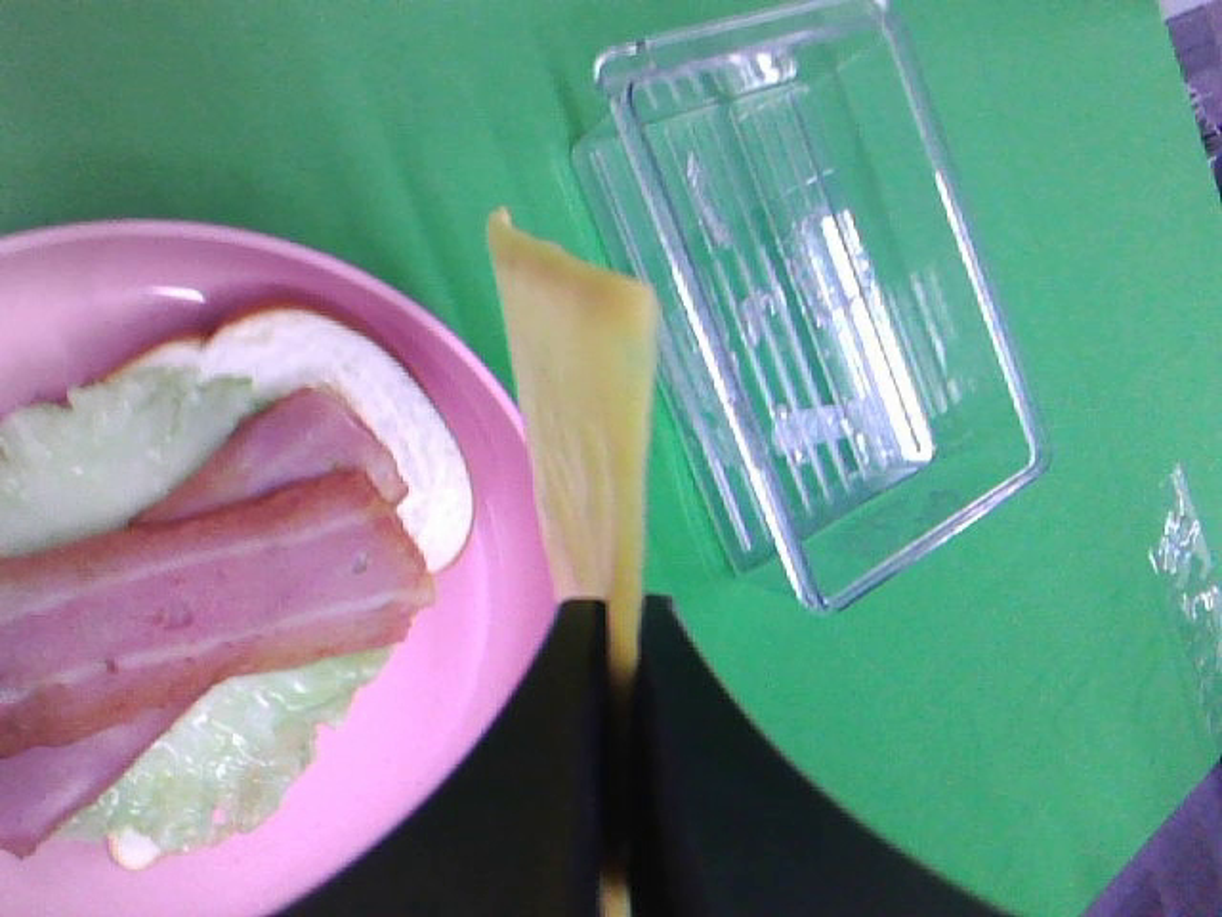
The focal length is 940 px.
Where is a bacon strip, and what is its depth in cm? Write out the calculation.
Location: (142, 616)
Edge pixels: (177, 521), (219, 680)
Span in pixels = √((219 - 177)² + (680 - 521)²) = 164 px
Actual span ≈ 4.1 cm
Depth = focal length × actual span / span in pixels = 940 × 4.1 / 164 = 23.5 cm
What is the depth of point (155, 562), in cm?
22.9
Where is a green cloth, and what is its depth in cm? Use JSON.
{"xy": [995, 707], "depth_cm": 42.3}
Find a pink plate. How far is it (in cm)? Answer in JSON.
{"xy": [90, 291], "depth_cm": 24.6}
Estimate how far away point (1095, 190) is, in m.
0.487
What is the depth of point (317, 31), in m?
0.296
